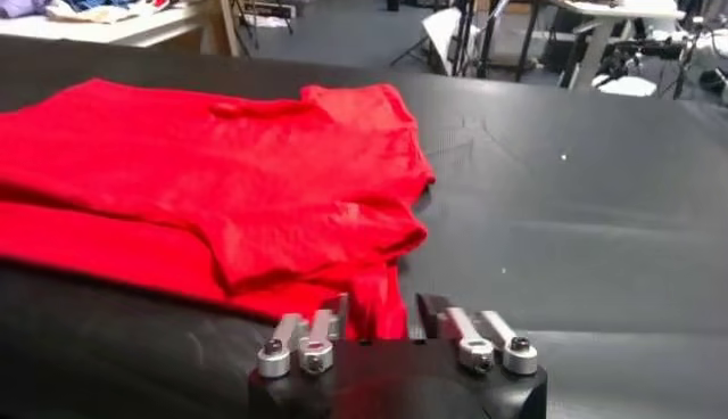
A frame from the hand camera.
Q: How far back from the lens is the surface at x=262, y=161, in mm? Just the number.
A: 390
Q: How far off is the surface at x=436, y=128 from the surface at x=262, y=161, in mm? Just the number.
A: 231
Q: What distance is the surface at x=513, y=55 from the camera at, in mm? Just the number.
A: 3494
Q: depth of the surface at x=90, y=133
Report lengths in mm. Just the number.
A: 424
Q: distance from the surface at x=290, y=202 to the surface at x=513, y=55, in mm? Just the number.
A: 3787
Q: Estimate the depth separation of the surface at x=191, y=148 relative to the surface at x=290, y=202. Report lengths in mm. Just the number.
A: 78
Q: From where the camera stands, is the surface at x=306, y=271 or the surface at x=436, y=128 closer?
A: surface at x=306, y=271
